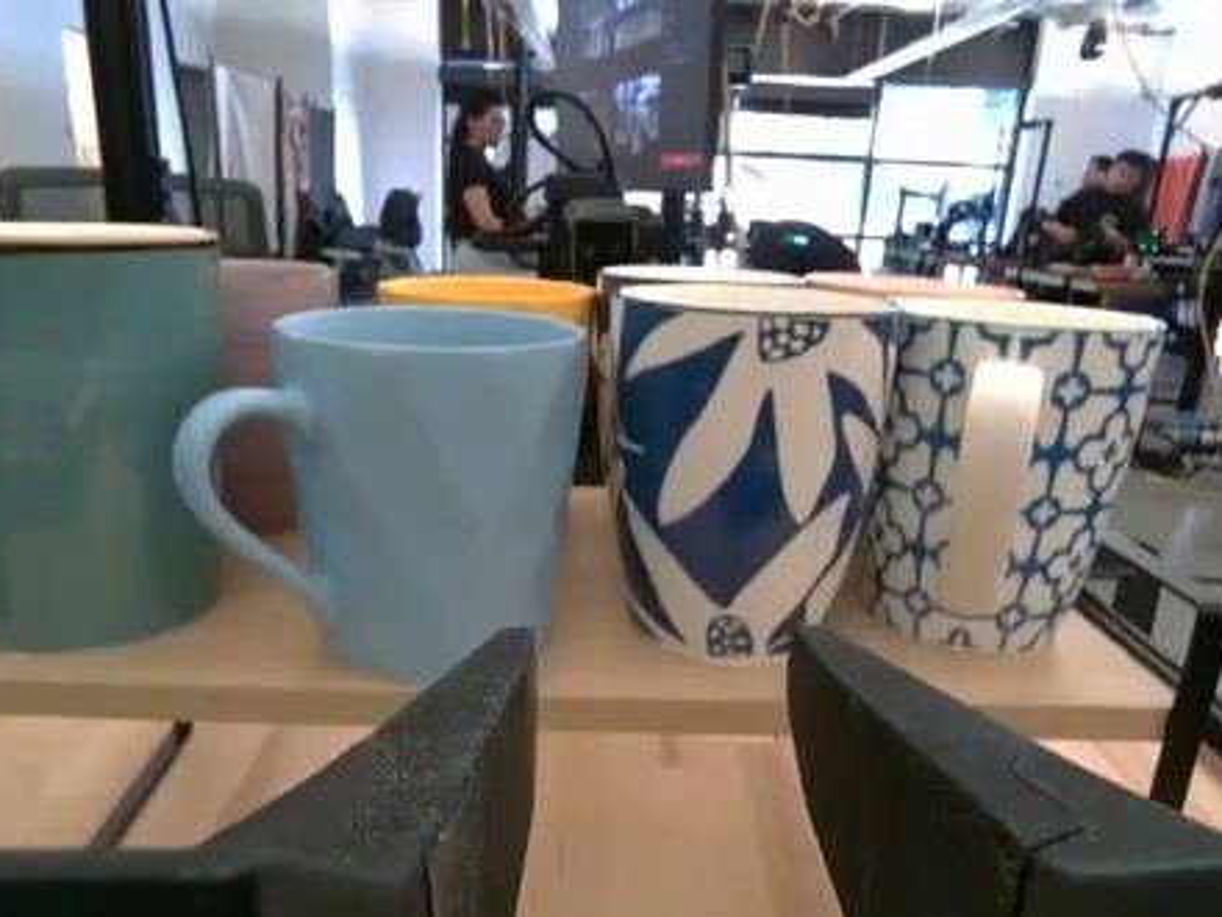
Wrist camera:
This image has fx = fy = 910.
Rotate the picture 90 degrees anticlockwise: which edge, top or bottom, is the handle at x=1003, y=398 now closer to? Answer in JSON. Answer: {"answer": "top"}
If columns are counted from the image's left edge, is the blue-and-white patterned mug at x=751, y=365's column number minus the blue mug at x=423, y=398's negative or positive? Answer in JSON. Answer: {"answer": "positive"}
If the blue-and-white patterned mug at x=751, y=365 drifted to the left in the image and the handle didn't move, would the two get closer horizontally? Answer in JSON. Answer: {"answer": "no"}
